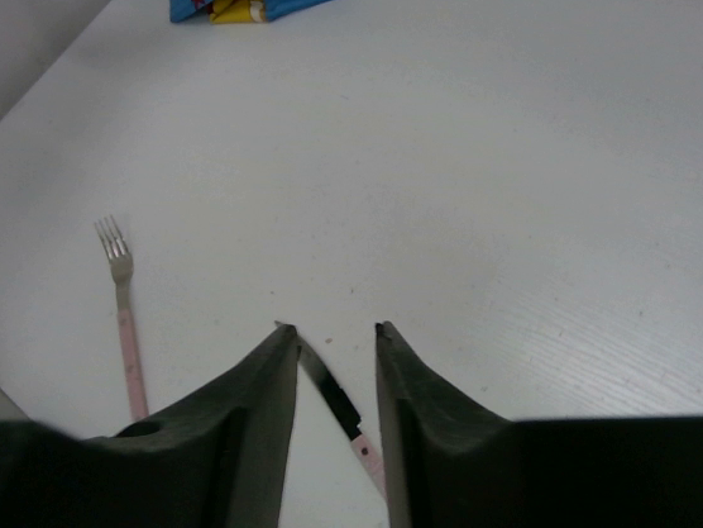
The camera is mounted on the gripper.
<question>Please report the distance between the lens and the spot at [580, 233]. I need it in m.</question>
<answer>Looks like 0.401m.</answer>
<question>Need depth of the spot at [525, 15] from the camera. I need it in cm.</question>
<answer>49.9cm from the camera.</answer>
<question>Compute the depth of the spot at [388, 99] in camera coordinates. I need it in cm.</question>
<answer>49.7cm from the camera.</answer>
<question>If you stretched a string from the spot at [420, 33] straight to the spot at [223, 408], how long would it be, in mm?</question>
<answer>roughly 519mm</answer>
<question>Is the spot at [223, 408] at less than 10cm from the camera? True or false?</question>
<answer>True</answer>
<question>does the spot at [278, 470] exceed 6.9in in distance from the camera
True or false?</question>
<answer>False</answer>
